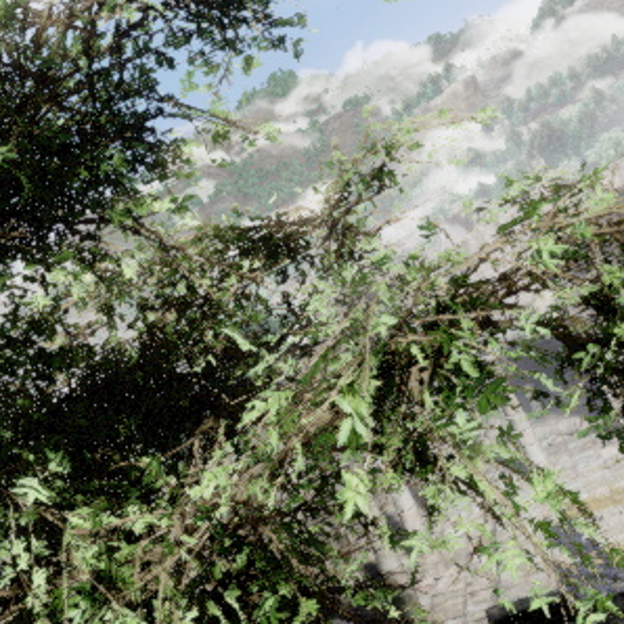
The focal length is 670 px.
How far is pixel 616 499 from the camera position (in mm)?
18842

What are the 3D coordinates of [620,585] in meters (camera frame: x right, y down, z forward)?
(6.52, 5.67, 15.88)

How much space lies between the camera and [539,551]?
2359mm

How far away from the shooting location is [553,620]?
20.3 feet

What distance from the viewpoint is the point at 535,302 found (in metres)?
67.4

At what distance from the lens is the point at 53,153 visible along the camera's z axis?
3033 millimetres

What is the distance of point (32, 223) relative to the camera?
11.9ft

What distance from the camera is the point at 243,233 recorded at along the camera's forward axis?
642cm

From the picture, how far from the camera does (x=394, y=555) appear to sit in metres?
16.5

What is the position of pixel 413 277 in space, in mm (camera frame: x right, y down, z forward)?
(640, -251, 4394)

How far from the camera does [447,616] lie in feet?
55.6
